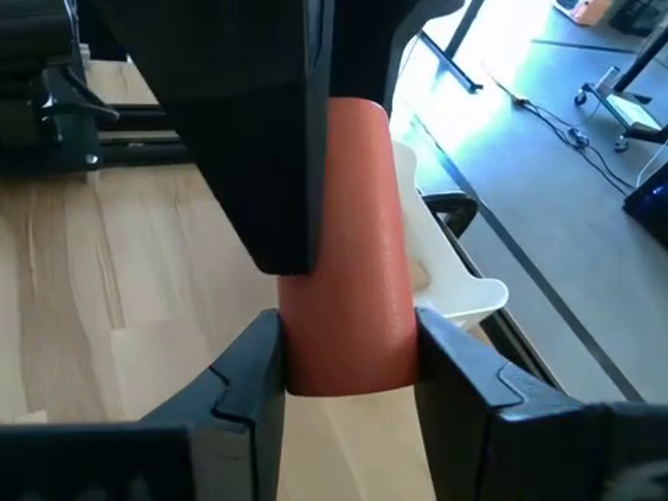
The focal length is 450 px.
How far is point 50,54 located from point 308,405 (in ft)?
1.040

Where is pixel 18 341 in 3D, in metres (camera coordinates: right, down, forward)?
(-0.215, 0.062, 0.290)

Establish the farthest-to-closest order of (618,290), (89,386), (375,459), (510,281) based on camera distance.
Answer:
(618,290), (510,281), (375,459), (89,386)

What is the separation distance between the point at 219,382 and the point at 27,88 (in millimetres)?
368

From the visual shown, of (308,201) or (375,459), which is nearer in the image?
(308,201)

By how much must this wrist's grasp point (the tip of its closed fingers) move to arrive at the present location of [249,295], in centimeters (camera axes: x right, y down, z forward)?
(-7.4, 2.0, 26.7)

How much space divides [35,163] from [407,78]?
8.994 ft

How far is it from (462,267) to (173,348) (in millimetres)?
248

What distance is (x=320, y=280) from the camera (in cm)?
9.0

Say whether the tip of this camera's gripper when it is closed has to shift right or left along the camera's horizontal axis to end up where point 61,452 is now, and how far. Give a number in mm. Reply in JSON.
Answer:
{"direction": "left", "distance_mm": 24}

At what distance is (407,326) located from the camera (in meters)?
0.094

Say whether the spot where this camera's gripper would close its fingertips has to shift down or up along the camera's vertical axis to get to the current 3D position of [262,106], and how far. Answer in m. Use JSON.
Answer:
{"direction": "up", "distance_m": 0.042}

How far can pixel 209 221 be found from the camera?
16.26 inches

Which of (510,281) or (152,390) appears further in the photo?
(510,281)

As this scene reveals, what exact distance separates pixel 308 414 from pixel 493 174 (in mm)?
2307

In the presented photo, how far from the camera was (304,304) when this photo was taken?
9.1 cm

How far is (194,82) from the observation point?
0.074 meters

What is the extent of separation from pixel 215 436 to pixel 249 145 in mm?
49

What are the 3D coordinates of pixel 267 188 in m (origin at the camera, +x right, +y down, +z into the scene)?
(-0.012, -0.011, 0.081)

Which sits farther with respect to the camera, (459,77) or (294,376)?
(459,77)

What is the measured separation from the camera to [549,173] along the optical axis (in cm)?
261.0

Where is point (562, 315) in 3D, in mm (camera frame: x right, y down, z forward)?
(921, 262, 1884)

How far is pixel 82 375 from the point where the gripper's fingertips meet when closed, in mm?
258

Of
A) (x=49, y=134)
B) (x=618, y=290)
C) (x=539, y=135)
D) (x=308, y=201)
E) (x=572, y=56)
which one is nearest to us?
(x=308, y=201)

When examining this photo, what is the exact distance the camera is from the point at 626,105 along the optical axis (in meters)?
3.255

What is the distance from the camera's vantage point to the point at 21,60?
0.297 metres

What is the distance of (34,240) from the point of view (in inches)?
13.42
